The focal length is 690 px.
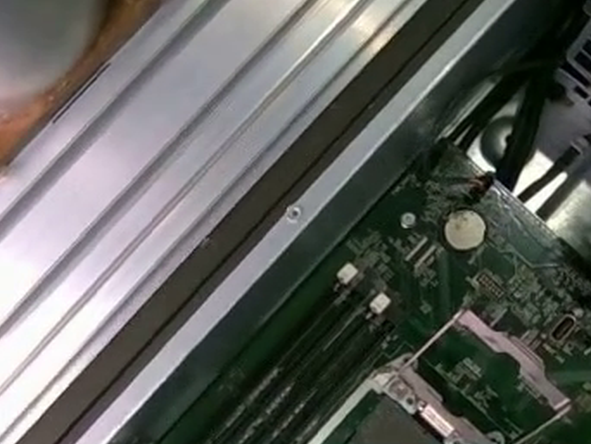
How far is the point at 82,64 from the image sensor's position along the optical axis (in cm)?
37.9

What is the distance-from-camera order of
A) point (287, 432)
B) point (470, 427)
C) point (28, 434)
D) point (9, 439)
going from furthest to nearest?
point (9, 439), point (287, 432), point (470, 427), point (28, 434)

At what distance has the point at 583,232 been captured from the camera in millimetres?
336

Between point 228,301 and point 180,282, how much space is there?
0.046 ft

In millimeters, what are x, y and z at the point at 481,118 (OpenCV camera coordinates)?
(97, -54, 352)

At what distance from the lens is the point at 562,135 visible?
35.0 centimetres

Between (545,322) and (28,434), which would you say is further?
(545,322)

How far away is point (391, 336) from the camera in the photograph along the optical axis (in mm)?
326

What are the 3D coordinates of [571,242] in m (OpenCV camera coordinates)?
(0.140, 0.010, 0.336)

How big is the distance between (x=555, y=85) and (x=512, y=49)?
0.040 metres

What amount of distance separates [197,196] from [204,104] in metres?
0.050

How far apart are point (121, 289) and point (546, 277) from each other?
0.720 feet

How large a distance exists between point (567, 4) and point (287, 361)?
21.4 cm

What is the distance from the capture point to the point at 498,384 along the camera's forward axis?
1.039ft

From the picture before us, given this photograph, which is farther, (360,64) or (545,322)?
(360,64)

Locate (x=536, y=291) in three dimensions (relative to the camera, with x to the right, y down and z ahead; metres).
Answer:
(0.117, 0.033, 0.321)

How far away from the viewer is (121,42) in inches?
15.20

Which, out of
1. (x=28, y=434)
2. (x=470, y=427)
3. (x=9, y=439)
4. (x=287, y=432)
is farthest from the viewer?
(x=9, y=439)

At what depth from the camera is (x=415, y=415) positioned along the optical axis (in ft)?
1.034

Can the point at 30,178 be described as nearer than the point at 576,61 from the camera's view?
No

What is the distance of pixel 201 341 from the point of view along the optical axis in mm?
189

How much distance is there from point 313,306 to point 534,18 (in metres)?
0.172

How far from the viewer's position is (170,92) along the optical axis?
1.261 ft
